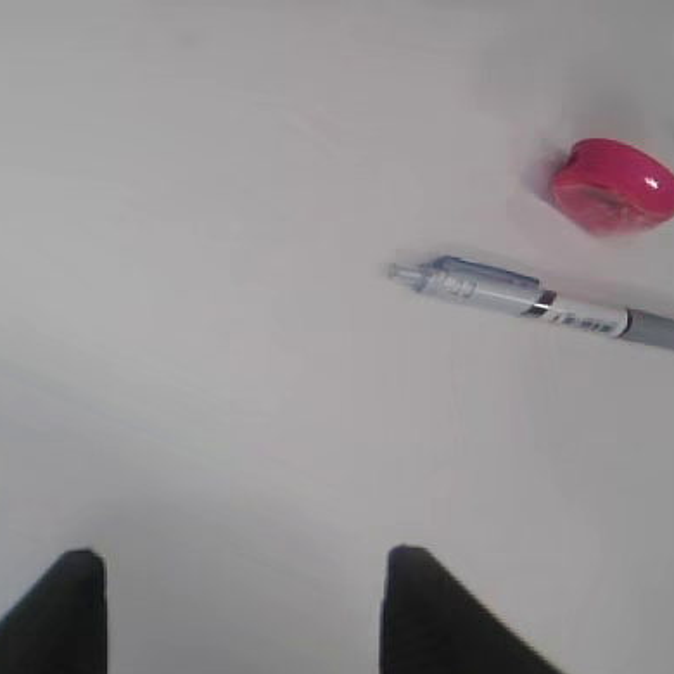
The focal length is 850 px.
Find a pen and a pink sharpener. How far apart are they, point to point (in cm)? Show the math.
Pen: at (564, 310), depth ~ 31.8 cm
Pink sharpener: at (616, 187), depth ~ 29.6 cm
Gap across the image ~ 4.2 cm
Depth gap = 31.8 - 29.6 = 2.2 cm
Total distance = sqrt(gap across the image**2 + depth gap**2) = sqrt(4.2**2 + 2.2**2) = 4.7 cm
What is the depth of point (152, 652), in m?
0.304
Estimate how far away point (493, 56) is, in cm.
31.5
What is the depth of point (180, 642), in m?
0.306
